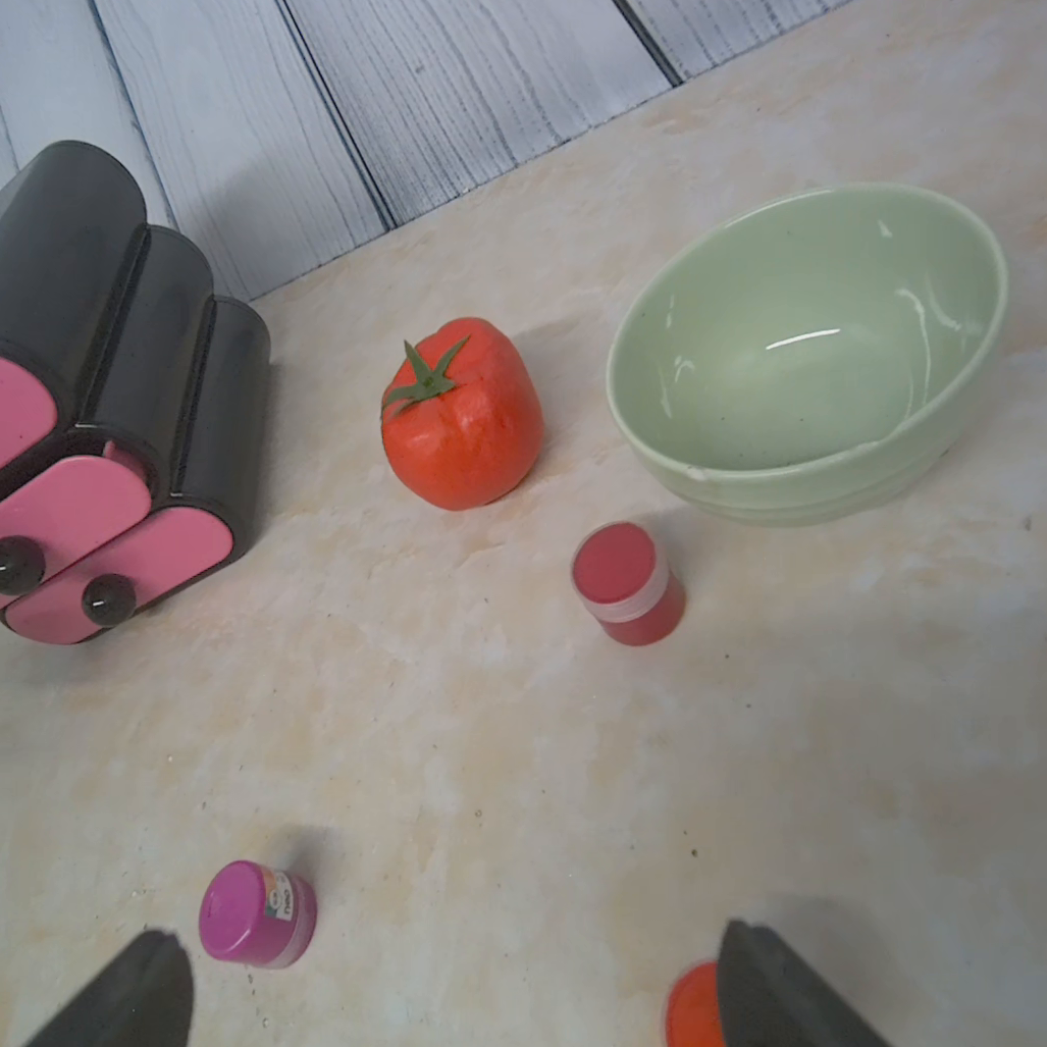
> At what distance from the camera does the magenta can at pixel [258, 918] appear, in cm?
25 cm.
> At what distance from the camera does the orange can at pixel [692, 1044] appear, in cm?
16 cm.
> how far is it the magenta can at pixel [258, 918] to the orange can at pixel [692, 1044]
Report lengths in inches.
Just about 6 in.
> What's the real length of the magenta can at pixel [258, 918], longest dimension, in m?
close to 0.04 m
